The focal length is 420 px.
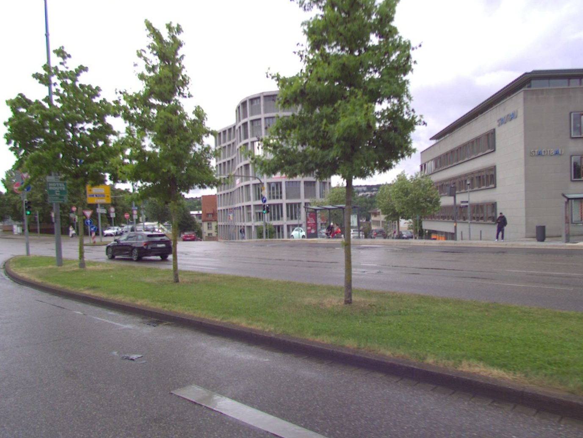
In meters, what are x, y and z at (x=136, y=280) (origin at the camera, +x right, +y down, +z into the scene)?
(-4.54, 1.76, 12.57)

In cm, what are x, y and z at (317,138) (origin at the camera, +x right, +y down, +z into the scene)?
(46, -135, 735)

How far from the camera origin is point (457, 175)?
157 feet

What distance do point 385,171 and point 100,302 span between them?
21.2 feet

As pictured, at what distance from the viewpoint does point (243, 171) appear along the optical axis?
7771 centimetres

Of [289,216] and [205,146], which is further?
[289,216]

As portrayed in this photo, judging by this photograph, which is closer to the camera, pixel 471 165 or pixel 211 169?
pixel 211 169

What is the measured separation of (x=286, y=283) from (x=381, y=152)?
5.15 m

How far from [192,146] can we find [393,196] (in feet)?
88.3

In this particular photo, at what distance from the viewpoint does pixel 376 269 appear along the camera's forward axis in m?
15.8

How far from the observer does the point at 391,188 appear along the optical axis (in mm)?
35564

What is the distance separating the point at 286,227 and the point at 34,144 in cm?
5777

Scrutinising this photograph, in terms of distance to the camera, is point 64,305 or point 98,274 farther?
point 98,274

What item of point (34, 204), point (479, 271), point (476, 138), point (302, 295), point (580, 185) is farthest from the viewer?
point (34, 204)

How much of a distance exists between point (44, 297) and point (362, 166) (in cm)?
858

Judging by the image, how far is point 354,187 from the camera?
302 inches

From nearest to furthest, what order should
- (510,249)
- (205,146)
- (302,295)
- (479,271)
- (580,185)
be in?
(302,295), (205,146), (479,271), (510,249), (580,185)

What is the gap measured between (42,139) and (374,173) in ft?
42.5

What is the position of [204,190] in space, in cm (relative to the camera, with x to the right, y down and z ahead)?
(-238, -77, 1178)

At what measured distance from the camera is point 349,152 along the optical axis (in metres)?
6.71

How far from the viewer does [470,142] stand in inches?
1692

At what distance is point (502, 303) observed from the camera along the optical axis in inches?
345

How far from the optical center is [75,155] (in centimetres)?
1595
